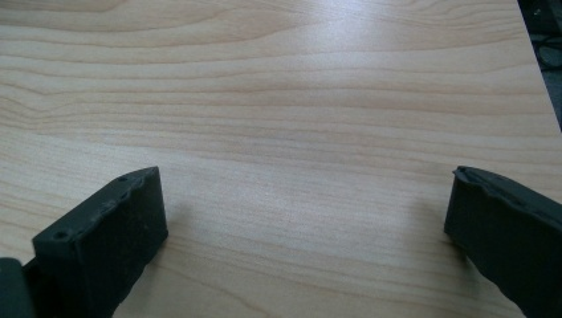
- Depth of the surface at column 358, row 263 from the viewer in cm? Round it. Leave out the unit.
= 9
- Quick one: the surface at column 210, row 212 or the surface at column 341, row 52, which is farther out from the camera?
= surface at column 341, row 52
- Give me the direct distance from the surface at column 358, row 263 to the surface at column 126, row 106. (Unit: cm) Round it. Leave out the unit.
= 11
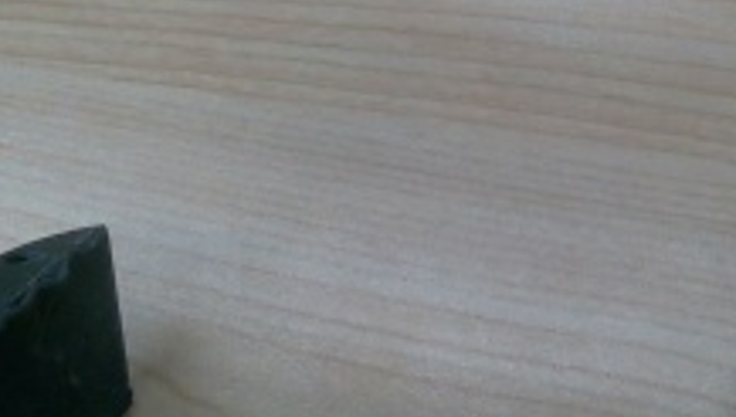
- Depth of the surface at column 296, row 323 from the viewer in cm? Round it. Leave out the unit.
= 10
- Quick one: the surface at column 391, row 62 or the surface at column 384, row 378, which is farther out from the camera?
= surface at column 391, row 62
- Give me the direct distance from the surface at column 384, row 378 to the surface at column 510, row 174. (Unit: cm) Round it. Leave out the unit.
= 4
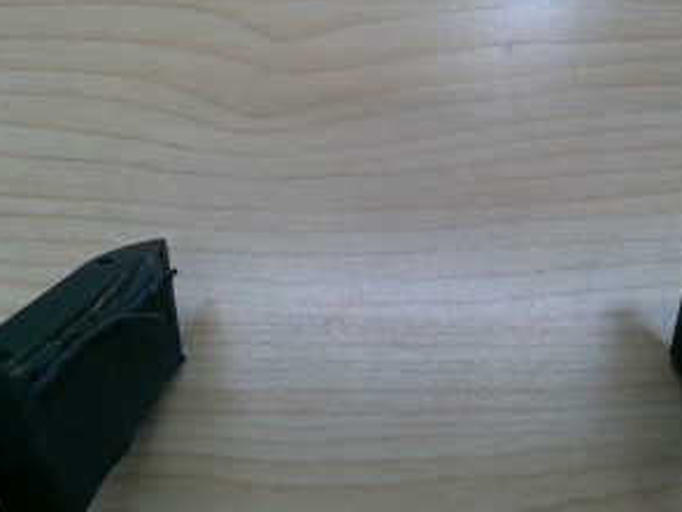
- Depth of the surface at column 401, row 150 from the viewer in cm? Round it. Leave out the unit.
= 12
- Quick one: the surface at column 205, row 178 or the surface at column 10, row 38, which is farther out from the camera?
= surface at column 10, row 38
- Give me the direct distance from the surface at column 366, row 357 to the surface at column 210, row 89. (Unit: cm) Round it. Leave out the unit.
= 8
